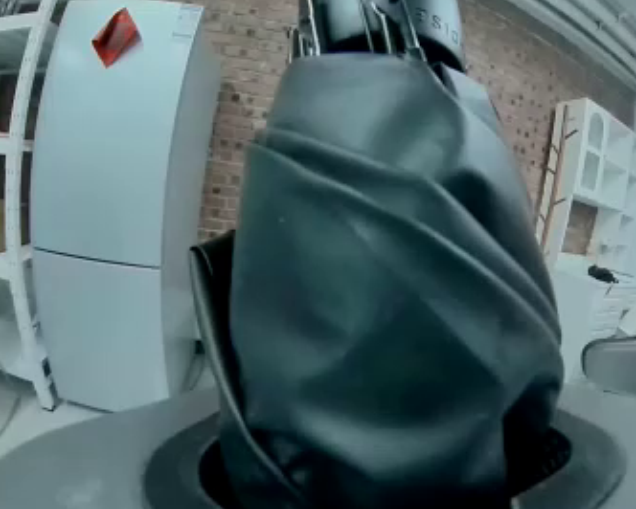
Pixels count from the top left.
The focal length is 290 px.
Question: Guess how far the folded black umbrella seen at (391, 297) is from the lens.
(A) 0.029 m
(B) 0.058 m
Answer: (B)

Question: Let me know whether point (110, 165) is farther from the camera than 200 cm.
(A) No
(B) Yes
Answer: (A)

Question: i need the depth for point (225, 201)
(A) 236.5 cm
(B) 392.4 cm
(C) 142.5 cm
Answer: (C)

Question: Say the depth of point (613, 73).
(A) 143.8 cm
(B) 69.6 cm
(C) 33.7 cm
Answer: (A)

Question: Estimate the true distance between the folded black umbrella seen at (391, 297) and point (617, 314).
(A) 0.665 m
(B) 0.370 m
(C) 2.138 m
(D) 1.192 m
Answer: (C)

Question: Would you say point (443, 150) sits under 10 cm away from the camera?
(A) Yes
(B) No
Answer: (A)

